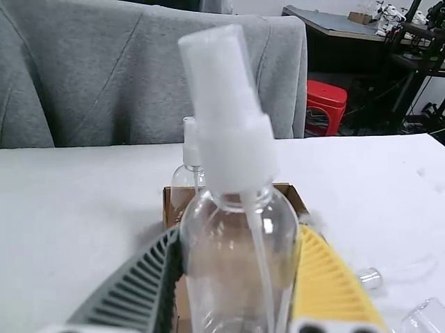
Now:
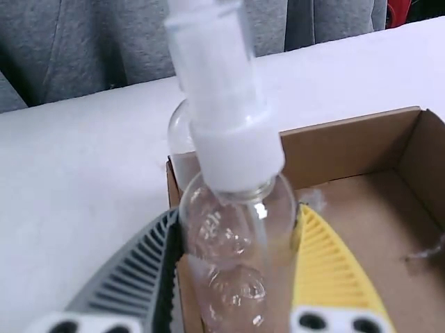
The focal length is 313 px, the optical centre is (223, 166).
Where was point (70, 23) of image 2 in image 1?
[104, 101]
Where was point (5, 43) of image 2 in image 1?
[57, 104]
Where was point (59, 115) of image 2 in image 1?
[82, 155]
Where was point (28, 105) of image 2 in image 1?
[55, 144]
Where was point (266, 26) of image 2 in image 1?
hidden
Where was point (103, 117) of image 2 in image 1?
[112, 162]
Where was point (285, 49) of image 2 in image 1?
hidden
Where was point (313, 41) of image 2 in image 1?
hidden
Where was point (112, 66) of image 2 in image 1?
[122, 129]
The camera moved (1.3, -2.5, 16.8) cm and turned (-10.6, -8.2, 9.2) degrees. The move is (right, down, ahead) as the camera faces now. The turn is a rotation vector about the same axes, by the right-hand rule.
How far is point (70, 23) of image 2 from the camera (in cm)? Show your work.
In image 1: (104, 101)
Lens distortion: small
Without the rotation = (104, 101) rotated by (10.6, 8.2, -9.2) degrees = (135, 59)
Parallax in x = 135 − 70 = 65 px
Pixels from centre = 135 − 223 = -88 px
Depth = (focal length × move right − pixels from centre × move ahead) ÷ parallax = (313 × 1.3 − (-88) × 16.8) ÷ 65 = (406.9 − (-1478.4)) ÷ 65 = 1885.3 ÷ 65 = 29.0 cm
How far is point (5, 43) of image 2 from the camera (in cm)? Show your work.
In image 1: (57, 104)
Lens distortion: small
Without the rotation = (57, 104) rotated by (10.6, 8.2, -9.2) degrees = (93, 71)
Parallax in x = 93 − 5 = 88 px
Pixels from centre = 93 − 223 = -130 px
Depth = (focal length × move right − pixels from centre × move ahead) ÷ parallax = (313 × 1.3 − (-130) × 16.8) ÷ 88 = (406.9 − (-2184)) ÷ 88 = 2590.9 ÷ 88 = 29.4 cm
